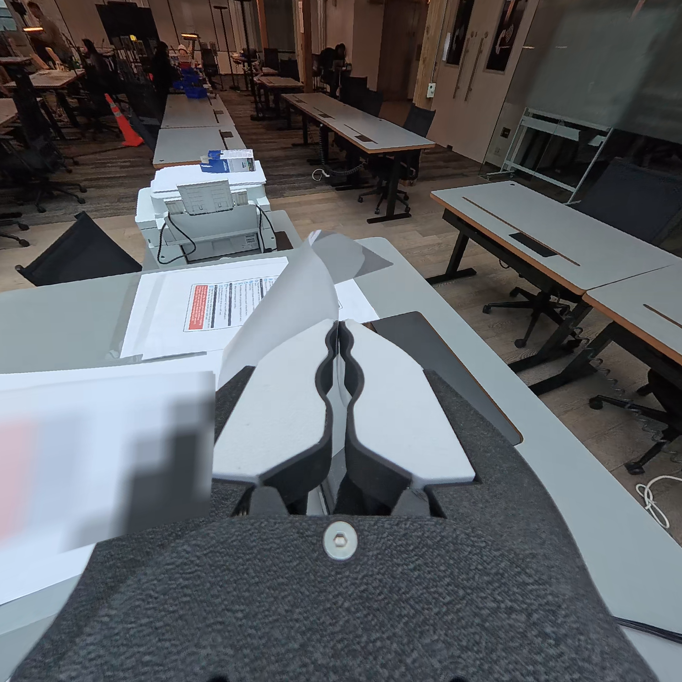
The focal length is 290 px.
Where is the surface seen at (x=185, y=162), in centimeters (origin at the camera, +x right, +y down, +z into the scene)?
(-125.0, -143.6, 230.6)

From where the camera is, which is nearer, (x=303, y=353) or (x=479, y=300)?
(x=303, y=353)

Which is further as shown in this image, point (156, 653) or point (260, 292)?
point (260, 292)

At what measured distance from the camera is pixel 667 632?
0.780ft

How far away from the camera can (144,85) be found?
128.39 inches

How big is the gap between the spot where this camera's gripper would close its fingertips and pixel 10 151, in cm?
496.6

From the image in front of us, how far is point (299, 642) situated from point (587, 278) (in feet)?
5.87

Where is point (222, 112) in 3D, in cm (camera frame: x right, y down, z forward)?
(-152.6, -294.5, 368.6)

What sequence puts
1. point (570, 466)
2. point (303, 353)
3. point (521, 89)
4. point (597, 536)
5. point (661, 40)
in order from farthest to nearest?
1. point (521, 89)
2. point (661, 40)
3. point (570, 466)
4. point (597, 536)
5. point (303, 353)

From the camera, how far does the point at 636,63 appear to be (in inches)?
109.76

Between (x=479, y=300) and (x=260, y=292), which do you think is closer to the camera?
(x=260, y=292)

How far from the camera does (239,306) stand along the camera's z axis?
50.1cm

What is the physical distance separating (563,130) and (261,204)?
4.37m

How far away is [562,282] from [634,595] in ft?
4.77

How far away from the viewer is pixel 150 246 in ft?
3.90

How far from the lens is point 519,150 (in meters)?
4.11

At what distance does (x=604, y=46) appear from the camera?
2.95m

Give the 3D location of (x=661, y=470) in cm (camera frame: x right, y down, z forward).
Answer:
(167.1, 67.7, 149.3)

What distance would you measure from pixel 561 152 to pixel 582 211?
2670 mm

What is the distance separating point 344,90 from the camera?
15.851 feet

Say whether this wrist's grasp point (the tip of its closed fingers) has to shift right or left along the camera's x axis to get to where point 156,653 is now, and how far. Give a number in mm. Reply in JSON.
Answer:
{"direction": "left", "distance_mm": 24}

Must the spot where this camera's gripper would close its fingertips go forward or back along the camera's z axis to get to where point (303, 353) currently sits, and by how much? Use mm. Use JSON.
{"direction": "back", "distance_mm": 42}

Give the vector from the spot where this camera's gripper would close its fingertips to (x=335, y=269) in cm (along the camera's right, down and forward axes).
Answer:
(-0.3, -3.6, 3.3)

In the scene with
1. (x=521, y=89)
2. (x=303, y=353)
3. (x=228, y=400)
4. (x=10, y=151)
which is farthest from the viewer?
(x=521, y=89)

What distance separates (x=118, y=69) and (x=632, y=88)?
6.36 meters

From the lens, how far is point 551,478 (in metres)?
0.32
